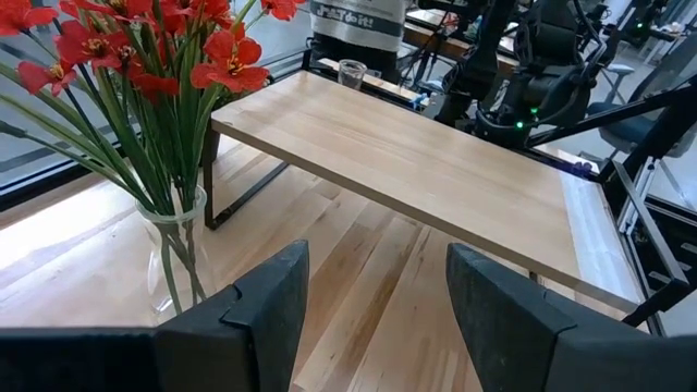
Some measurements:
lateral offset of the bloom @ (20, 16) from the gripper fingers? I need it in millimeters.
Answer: left: 188
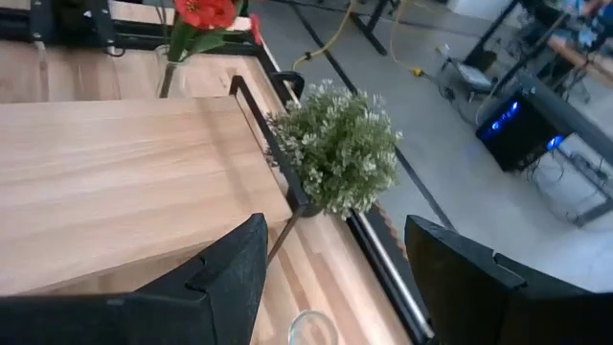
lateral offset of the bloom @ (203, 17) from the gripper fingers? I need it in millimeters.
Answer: left: 130
